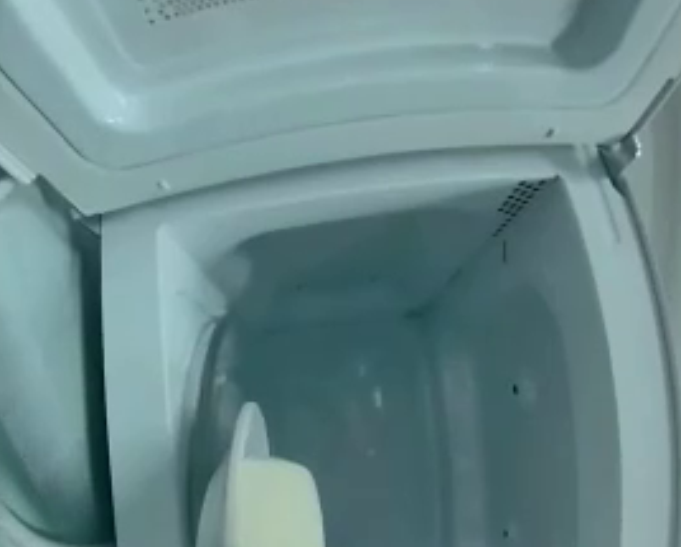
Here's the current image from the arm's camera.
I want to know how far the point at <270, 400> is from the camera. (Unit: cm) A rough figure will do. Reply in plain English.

The point at <270, 400> sits 37 centimeters from the camera.

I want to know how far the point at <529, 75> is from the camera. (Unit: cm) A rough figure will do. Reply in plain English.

The point at <529, 75> sits 13 centimeters from the camera.

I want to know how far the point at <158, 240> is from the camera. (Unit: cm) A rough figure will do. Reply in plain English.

The point at <158, 240> sits 16 centimeters from the camera.

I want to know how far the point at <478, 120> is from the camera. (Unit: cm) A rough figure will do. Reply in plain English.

The point at <478, 120> sits 15 centimeters from the camera.

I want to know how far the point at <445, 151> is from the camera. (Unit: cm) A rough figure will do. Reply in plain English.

The point at <445, 151> sits 17 centimeters from the camera.

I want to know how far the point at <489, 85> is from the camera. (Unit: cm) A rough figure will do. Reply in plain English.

The point at <489, 85> sits 13 centimeters from the camera.

